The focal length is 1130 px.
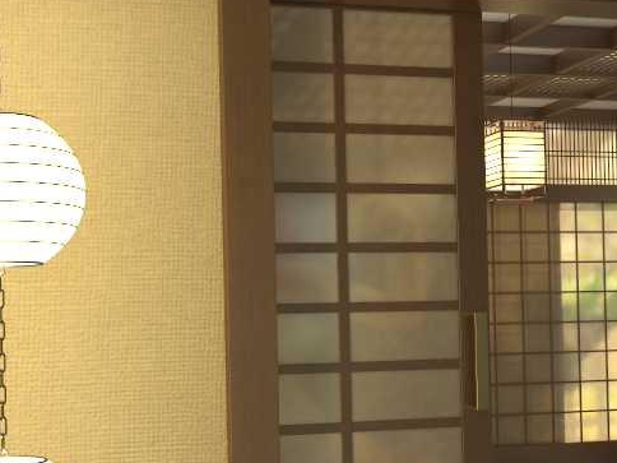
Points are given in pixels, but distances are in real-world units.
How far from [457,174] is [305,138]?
496 mm

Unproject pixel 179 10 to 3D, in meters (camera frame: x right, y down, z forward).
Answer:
(-0.36, -0.61, 3.20)

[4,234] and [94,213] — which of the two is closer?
[4,234]

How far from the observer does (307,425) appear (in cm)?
334

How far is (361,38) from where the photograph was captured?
3.49 meters

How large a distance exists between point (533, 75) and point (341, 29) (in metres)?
4.83

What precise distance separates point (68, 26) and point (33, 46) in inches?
4.4

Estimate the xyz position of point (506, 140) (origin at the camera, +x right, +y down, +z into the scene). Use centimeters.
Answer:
(89, -40, 512)

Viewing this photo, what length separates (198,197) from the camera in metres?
3.17

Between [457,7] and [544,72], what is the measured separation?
14.4 feet

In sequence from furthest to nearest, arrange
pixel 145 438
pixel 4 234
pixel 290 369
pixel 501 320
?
pixel 501 320, pixel 290 369, pixel 145 438, pixel 4 234

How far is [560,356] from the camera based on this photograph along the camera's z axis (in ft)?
30.8

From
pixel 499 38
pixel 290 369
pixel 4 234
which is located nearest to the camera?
pixel 4 234

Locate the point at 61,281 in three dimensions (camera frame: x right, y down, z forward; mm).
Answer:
(-668, 135, 3046)

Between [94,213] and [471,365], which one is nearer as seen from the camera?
[94,213]

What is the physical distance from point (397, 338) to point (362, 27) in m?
0.95

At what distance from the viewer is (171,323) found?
10.2ft

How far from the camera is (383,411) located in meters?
3.41

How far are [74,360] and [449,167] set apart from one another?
1.30 metres

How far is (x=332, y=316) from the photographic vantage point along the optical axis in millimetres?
3392

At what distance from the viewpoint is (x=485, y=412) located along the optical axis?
3499 millimetres

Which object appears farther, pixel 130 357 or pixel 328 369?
pixel 328 369

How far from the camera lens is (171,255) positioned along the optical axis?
3136 mm
